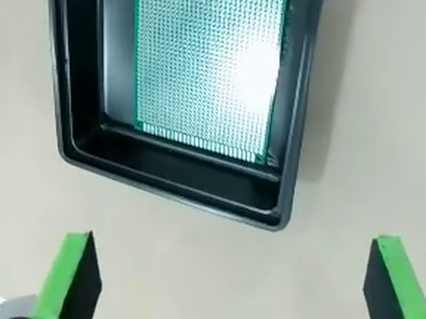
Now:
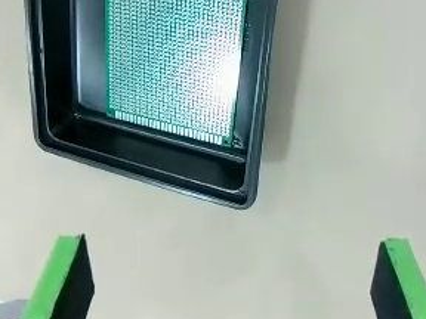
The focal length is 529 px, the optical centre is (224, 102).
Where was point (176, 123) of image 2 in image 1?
[207, 138]
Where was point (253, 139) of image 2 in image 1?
[289, 157]
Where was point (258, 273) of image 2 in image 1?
[288, 295]
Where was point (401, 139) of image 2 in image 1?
out of view
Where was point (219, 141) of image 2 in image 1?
[252, 158]
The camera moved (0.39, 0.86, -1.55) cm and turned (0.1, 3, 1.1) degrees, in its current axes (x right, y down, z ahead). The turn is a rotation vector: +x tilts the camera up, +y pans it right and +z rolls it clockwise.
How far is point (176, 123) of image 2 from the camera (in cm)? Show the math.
Same point in image 1: (207, 138)
Lens distortion: small
Corrected for the turn = (207, 138) rotated by (-0.1, -3, -1.1) degrees = (180, 140)
Parallax in y = 140 − 123 = 17 px
Pixels from centre = 140 − 102 = 38 px
Depth = (focal length × move down − pixels from centre × move ahead) / parallax = (529 × 0.86 − 38 × (-1.55)) / 17 = (454.94 − (-58.9)) / 17 = 513.84 / 17 = 30.2 cm
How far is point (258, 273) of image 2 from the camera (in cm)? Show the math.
Same point in image 1: (288, 295)
Lens distortion: too large to triangulate
Depth ≈ 33.3 cm
